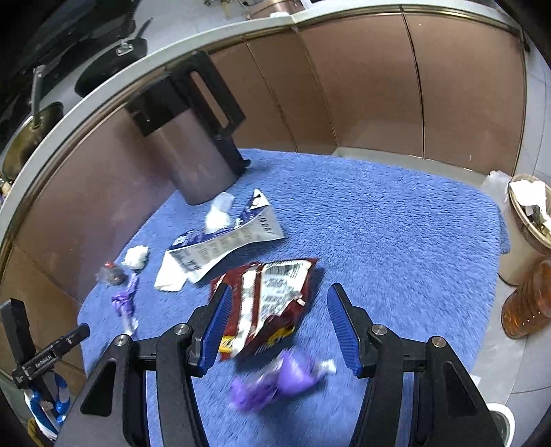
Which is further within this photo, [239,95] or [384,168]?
[239,95]

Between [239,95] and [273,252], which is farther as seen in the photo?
[239,95]

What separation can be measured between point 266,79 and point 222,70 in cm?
17.8

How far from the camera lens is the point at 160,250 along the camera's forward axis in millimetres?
332

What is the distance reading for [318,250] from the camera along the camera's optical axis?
214mm

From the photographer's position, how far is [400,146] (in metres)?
0.772

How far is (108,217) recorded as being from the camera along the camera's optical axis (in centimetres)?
37.5

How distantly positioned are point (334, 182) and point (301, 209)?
2.42 inches

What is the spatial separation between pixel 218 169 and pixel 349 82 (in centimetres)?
72.7

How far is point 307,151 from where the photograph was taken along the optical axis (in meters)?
0.847

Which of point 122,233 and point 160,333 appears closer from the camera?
point 160,333

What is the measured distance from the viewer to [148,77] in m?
0.327

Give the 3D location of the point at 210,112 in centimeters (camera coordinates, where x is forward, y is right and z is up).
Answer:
(29.7, -11.4, 20.1)

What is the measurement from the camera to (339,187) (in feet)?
0.859

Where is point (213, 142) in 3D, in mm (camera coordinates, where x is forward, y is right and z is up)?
(318, -110, 152)

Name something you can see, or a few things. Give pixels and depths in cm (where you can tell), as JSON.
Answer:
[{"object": "blurred purple wrapper", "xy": [276, 382], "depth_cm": 11.9}, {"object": "waste bin", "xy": [530, 213]}, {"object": "amber jar", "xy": [527, 303]}, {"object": "red snack bag", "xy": [272, 303], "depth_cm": 16.8}]

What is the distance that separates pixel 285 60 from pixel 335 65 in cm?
21.3

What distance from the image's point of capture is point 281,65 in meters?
0.600
